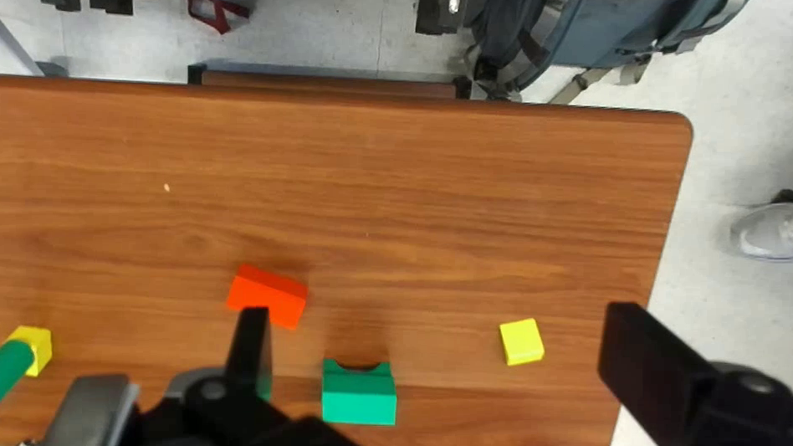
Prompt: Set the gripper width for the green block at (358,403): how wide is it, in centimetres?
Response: approximately 6.0 centimetres

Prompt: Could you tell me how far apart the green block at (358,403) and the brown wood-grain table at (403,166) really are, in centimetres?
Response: approximately 19.3 centimetres

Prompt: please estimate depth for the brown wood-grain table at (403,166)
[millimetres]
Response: approximately 481 millimetres

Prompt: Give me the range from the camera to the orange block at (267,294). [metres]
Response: approximately 0.501 metres

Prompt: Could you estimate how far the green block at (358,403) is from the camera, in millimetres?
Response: approximately 494 millimetres

